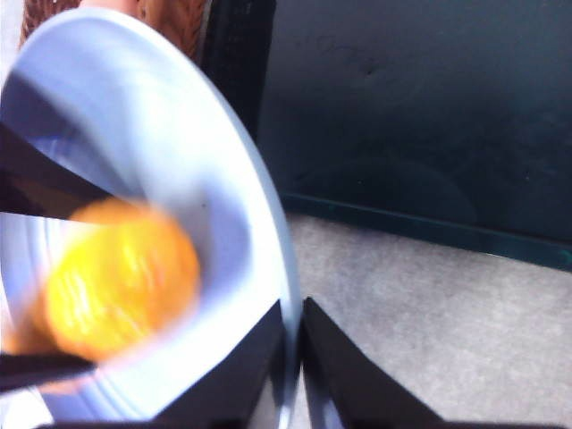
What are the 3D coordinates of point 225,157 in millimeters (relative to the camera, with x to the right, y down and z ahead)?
(-23, -19, 136)

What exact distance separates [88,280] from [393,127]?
15.7 centimetres

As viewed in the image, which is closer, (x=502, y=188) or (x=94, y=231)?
(x=94, y=231)

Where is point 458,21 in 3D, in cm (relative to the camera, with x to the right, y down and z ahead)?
(8.0, -9.3, 19.6)

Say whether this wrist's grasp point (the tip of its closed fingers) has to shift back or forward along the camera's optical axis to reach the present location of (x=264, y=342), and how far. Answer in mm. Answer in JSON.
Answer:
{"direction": "back", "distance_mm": 33}

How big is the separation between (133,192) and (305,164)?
0.106 metres

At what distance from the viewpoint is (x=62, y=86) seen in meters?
0.164

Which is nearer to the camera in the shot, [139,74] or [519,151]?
[139,74]

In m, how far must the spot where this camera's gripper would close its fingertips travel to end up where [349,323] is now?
0.104

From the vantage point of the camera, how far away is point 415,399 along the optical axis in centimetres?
7.0

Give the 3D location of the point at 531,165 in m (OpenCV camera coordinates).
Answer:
(0.101, -0.020, 0.172)

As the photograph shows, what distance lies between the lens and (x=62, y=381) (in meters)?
0.158

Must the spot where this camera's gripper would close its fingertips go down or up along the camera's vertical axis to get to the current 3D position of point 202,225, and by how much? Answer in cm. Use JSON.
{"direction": "up", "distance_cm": 2.5}

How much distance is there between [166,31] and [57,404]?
220 millimetres

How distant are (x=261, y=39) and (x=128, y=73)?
14.8 centimetres

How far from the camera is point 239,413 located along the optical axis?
66 mm

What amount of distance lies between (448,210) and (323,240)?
2.81 inches

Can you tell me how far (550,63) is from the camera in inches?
6.73

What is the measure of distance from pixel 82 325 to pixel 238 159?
90 millimetres

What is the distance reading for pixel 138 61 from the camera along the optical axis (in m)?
0.143

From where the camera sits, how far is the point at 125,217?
0.148 metres

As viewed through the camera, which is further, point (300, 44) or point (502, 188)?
point (300, 44)

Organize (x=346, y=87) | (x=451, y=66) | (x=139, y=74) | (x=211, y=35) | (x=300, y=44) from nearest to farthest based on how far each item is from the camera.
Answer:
1. (x=139, y=74)
2. (x=451, y=66)
3. (x=346, y=87)
4. (x=300, y=44)
5. (x=211, y=35)

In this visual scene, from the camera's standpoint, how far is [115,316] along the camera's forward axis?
0.141 meters

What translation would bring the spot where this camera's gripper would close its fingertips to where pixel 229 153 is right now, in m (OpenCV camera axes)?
(-0.022, -0.050, 0.012)

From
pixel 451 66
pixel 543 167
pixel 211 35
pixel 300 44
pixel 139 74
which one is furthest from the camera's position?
pixel 211 35

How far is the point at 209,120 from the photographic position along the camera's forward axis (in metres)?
0.136
